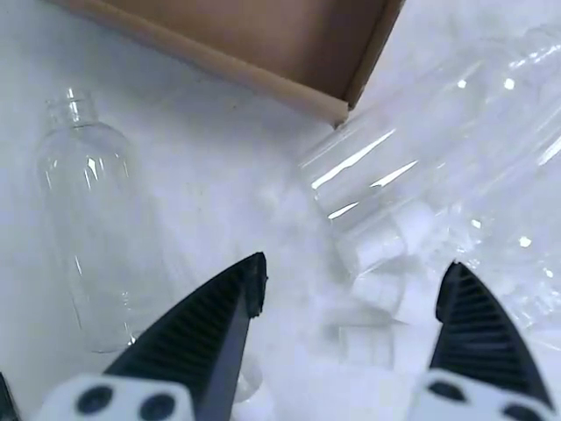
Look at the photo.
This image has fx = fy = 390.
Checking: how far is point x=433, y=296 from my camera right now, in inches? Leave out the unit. 7.4
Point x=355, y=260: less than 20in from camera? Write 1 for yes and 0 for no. 1
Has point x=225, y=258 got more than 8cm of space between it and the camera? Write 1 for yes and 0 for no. 1
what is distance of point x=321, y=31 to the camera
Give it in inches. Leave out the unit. 6.9
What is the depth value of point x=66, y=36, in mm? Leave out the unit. 184
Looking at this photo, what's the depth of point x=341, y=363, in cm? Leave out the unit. 20.1
